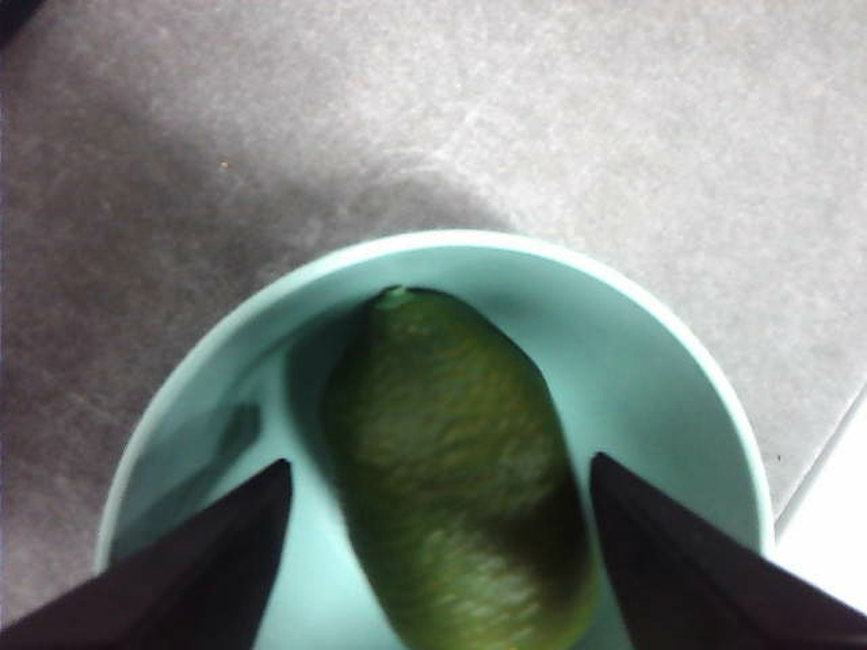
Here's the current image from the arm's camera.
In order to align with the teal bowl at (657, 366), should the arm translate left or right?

Right, as far as I can tell.

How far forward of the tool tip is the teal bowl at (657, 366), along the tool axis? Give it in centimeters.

Approximately 1.1 centimeters.

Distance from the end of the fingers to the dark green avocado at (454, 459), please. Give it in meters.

The gap is 0.015 meters.

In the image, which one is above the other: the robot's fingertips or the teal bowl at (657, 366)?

The teal bowl at (657, 366) appears above the robot's fingertips in the image.

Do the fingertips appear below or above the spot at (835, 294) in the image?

The fingertips appear below the spot at (835, 294) in the image.

